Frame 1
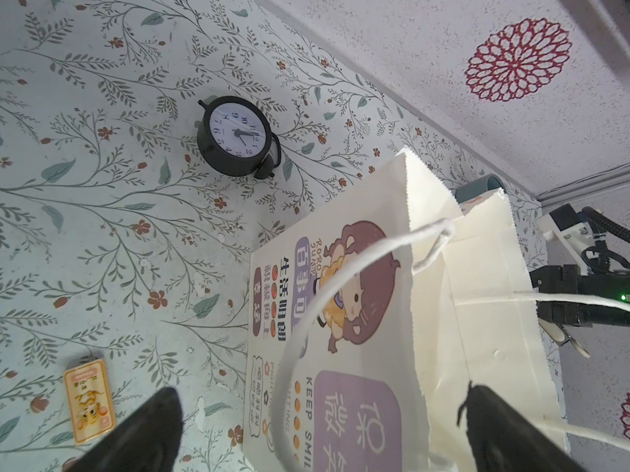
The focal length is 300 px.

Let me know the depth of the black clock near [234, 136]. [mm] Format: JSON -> {"answer_mm": 377}
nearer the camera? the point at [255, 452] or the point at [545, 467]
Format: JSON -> {"answer": "point at [545, 467]"}
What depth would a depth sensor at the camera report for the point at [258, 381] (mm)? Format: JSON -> {"answer_mm": 323}
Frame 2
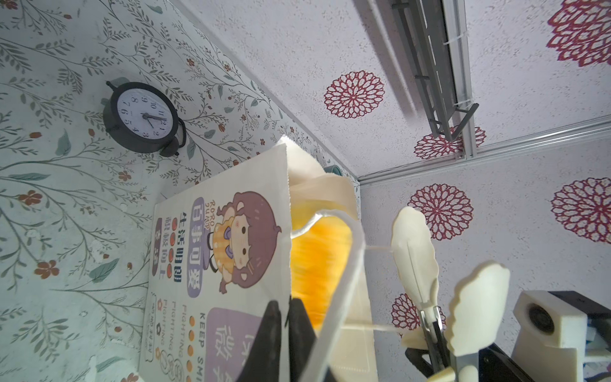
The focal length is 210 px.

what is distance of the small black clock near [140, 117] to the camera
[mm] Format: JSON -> {"answer_mm": 308}
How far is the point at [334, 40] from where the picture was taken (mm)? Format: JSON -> {"answer_mm": 497}
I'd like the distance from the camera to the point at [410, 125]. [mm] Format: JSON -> {"answer_mm": 709}
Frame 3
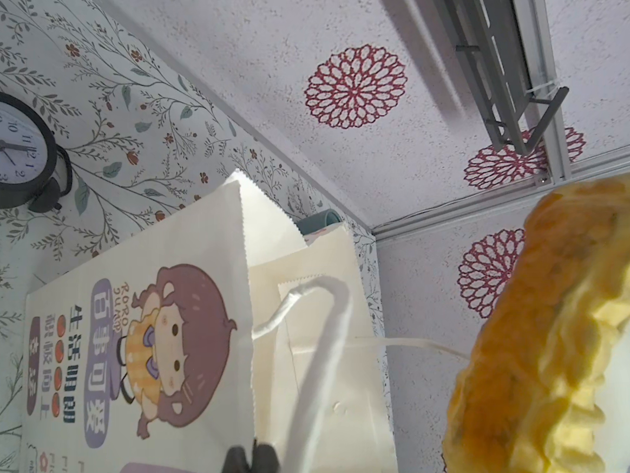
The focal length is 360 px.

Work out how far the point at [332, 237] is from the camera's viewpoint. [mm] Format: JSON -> {"answer_mm": 238}
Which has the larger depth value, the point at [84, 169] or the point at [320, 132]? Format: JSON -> {"answer": "point at [320, 132]"}
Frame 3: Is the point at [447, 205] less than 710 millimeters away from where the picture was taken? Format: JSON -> {"answer": false}
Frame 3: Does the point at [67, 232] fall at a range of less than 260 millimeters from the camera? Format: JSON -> {"answer": false}
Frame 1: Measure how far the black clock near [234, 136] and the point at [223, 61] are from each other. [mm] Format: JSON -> {"answer_mm": 139}
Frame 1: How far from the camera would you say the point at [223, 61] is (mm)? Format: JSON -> {"answer_mm": 437}
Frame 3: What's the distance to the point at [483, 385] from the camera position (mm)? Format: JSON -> {"answer_mm": 177}
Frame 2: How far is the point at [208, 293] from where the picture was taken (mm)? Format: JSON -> {"answer_mm": 187}
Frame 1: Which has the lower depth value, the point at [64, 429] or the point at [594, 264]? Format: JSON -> {"answer": "point at [64, 429]"}
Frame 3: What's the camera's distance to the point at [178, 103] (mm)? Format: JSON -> {"answer_mm": 519}
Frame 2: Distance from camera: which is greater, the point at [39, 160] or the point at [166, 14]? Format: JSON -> {"answer": "point at [166, 14]"}
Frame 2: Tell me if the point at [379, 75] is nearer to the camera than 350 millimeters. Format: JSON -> {"answer": false}
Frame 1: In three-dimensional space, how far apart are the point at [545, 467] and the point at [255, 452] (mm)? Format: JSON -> {"answer_mm": 307}
